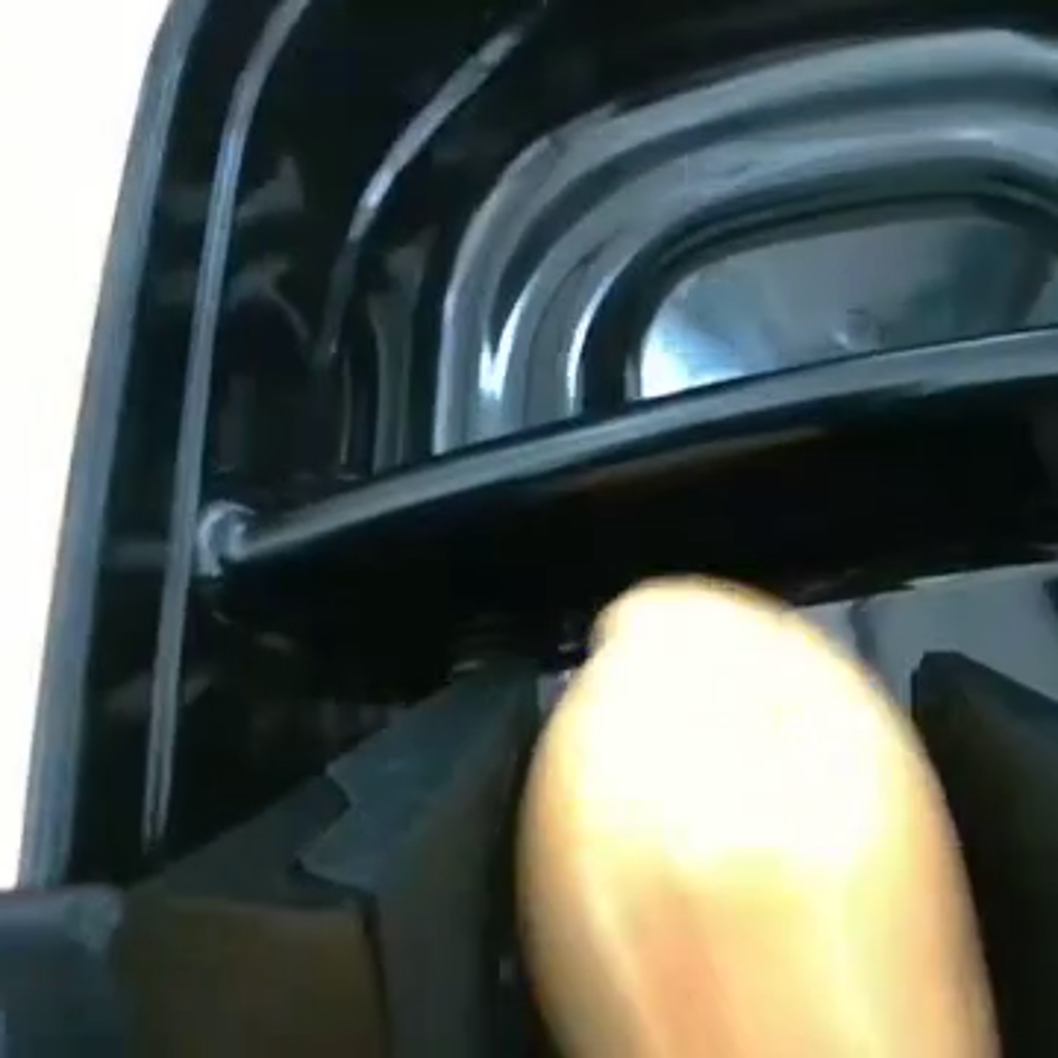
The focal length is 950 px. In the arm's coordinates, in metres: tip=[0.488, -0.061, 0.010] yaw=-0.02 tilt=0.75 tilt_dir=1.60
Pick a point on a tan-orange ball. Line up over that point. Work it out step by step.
Tan-orange ball: at (730, 824)
Spot straight below the gripper: (736, 702)
Offset right in the image ≈ -0.002 m
Offset up in the image ≈ -0.016 m
Image right, in the arm's axes = (cos(yaw), sin(yaw)) = (cos(-0.02), sin(-0.02)) = (1.000, -0.020)
Image up, in the arm's axes = (-sin(yaw), cos(yaw)) = (0.020, 1.000)
Move = offset right × image right + offset up × image up = -0.002 × (1.000, -0.020) + (-0.016) × (0.020, 1.000) = (-0.002, -0.016) m
New position = tip + move = (0.488, -0.061) + (-0.002, -0.016) = (0.486, -0.077) m
Distance to move = √((-0.002)² + (-0.016)²) = 0.016 m
Already lined up (within 0.02 m)? 0.016 < 0.02, so yes
